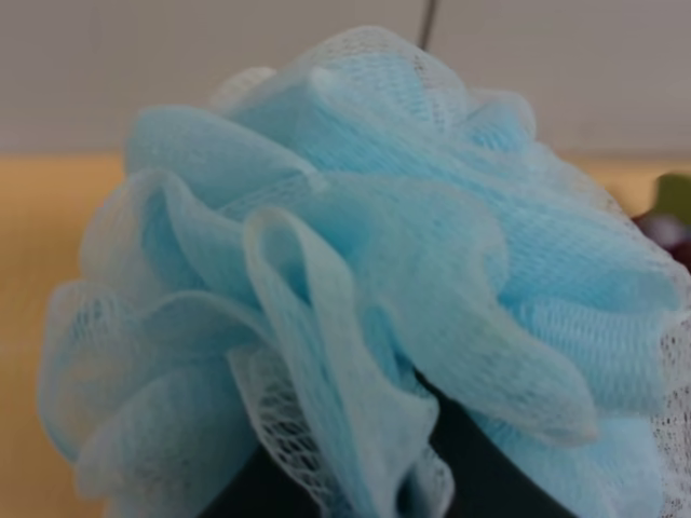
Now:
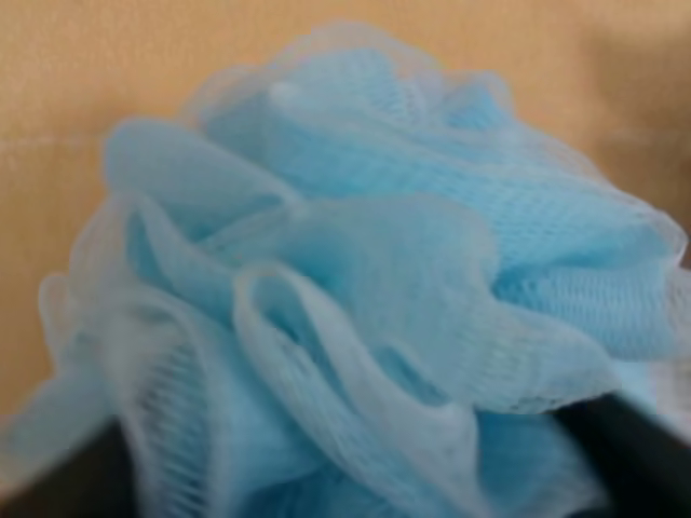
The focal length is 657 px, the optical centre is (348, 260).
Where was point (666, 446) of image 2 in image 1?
on the gripper
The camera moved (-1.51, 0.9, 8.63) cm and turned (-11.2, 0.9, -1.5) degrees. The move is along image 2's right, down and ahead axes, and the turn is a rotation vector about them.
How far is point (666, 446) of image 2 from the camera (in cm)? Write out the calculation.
In image 1: it moves with the camera, so can't triangulate
Estimated depth ≈ 9.1 cm
